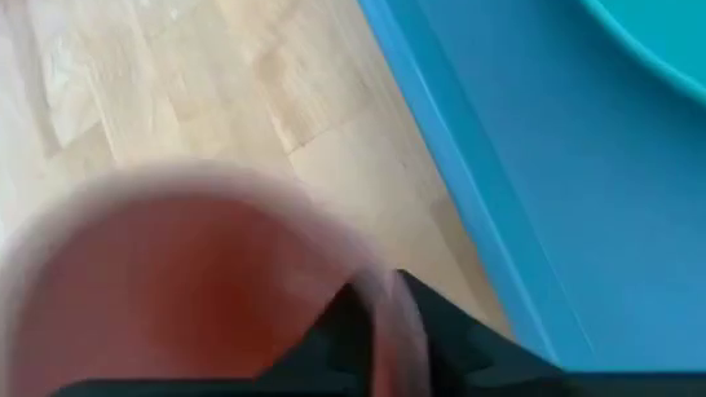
The range from the camera to the cup at column 212, row 290 is 13.6 centimetres.
The camera is separated from pixel column 684, row 62 by 13.1 centimetres.
The distance between the lens and pixel column 173, row 109 is 19.1 centimetres.
The scene depth at pixel column 167, row 135 is 19.1 centimetres.
